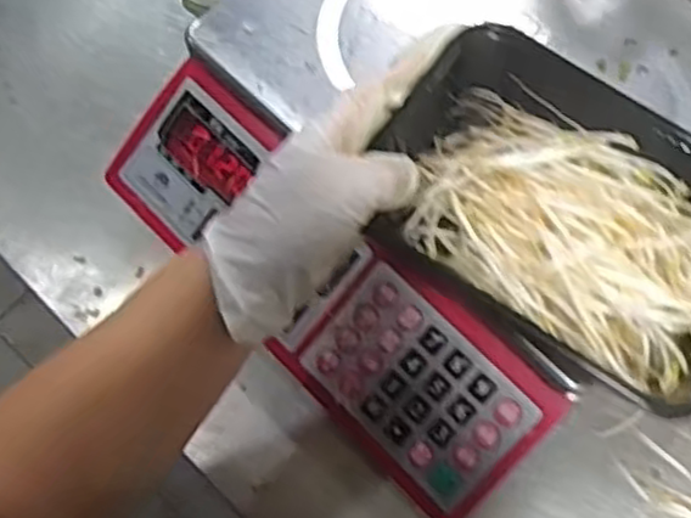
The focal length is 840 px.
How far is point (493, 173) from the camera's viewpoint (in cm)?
40.4

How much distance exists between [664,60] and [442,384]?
8.64 inches

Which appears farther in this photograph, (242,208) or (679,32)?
(679,32)

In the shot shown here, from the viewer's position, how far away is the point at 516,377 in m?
0.442

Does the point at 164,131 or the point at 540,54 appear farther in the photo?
the point at 164,131

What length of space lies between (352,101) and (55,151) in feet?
1.010

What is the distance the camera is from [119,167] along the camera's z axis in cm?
53.4

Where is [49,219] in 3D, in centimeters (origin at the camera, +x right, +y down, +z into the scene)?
(-20.2, -2.7, 58.7)

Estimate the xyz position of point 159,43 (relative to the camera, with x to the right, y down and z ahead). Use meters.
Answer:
(-0.133, -0.155, 0.609)

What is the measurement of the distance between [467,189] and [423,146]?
1.26 inches

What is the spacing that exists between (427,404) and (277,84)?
194 millimetres

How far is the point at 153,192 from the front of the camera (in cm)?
52.0

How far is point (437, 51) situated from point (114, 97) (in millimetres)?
302

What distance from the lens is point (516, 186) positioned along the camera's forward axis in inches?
15.70

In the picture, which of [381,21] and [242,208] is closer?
[242,208]

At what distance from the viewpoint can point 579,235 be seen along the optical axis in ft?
1.267

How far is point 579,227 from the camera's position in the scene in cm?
38.5

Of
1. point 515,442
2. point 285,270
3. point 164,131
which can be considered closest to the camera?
point 285,270

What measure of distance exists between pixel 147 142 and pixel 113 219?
9.1 cm

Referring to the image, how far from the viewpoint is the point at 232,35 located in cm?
46.7

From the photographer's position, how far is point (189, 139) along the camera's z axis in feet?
1.670

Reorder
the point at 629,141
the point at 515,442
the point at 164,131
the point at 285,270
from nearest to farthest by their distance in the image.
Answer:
the point at 285,270 < the point at 629,141 < the point at 515,442 < the point at 164,131

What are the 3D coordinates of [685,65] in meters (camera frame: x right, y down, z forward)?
(0.190, -0.108, 0.458)
